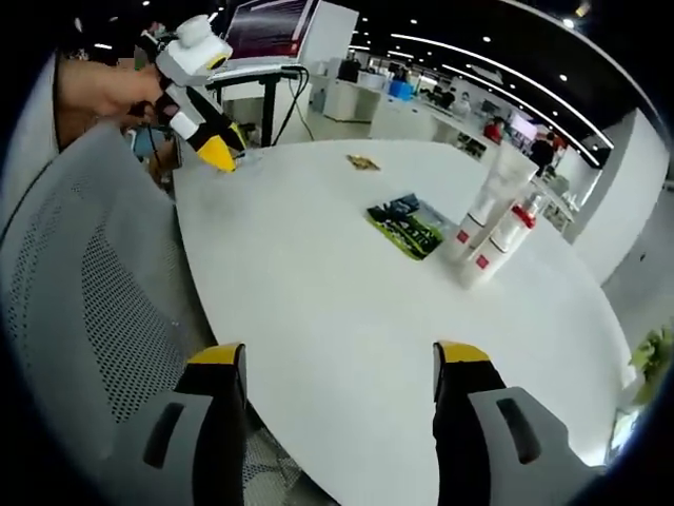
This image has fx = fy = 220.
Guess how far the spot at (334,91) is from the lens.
Approximately 3.04 metres.

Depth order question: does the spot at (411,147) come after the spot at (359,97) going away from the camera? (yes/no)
no

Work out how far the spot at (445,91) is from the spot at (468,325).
The distance is about 6.09 metres.

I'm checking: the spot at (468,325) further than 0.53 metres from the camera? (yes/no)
no

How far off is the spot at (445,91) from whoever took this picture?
Somewhere near 4.05 metres.

